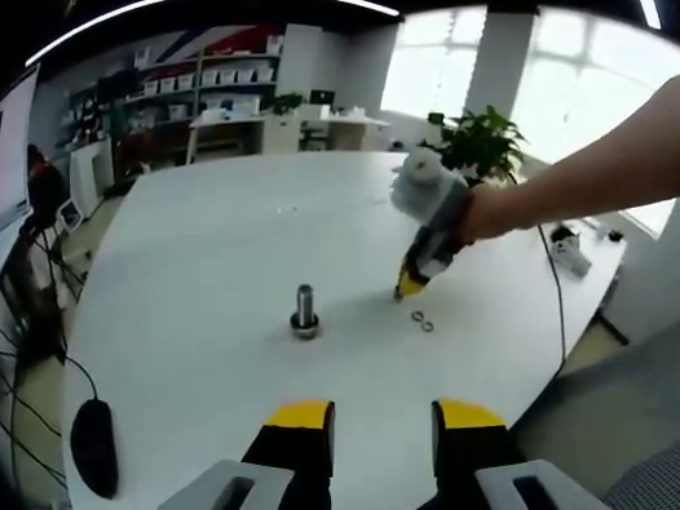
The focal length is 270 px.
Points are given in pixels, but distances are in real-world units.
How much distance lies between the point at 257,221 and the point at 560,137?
262.8cm

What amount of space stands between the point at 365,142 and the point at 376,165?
2.339 m

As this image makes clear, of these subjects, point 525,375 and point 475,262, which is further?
point 475,262

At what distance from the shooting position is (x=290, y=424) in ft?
0.270

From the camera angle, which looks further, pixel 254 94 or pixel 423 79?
pixel 254 94

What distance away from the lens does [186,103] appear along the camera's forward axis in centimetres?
384.6

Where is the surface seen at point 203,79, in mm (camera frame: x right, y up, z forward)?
(-2538, 3150, 3699)

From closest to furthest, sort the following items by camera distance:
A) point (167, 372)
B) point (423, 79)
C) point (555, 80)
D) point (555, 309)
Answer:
point (167, 372)
point (555, 309)
point (555, 80)
point (423, 79)

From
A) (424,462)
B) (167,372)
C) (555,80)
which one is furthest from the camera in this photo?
(555,80)

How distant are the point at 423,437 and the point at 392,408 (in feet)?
0.148

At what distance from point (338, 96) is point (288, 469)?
19.370ft

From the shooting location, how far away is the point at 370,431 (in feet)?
0.734

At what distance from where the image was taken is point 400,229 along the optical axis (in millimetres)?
597

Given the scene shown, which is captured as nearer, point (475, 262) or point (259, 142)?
point (475, 262)

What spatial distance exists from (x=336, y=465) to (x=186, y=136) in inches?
213.98

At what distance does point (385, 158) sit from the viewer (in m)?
1.241

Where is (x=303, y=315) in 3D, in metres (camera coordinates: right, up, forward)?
(-0.043, -0.068, 0.305)

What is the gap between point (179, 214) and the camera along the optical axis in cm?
56.9

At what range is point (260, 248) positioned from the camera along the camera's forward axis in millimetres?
478

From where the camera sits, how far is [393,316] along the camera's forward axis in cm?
36.4

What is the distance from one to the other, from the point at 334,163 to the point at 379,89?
149.06 inches

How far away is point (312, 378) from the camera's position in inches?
10.74

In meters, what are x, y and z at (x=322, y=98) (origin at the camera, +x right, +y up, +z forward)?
(-0.310, 2.168, 3.362)
